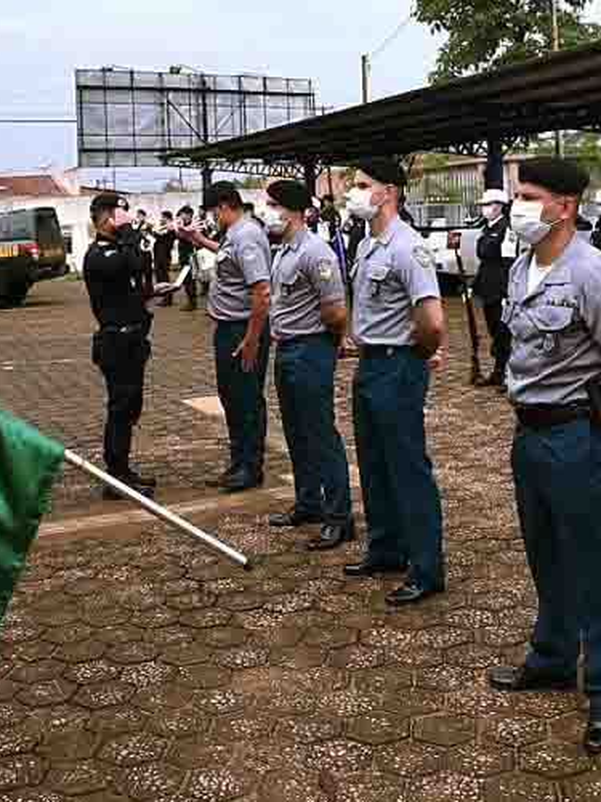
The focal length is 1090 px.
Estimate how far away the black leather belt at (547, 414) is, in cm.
344.5
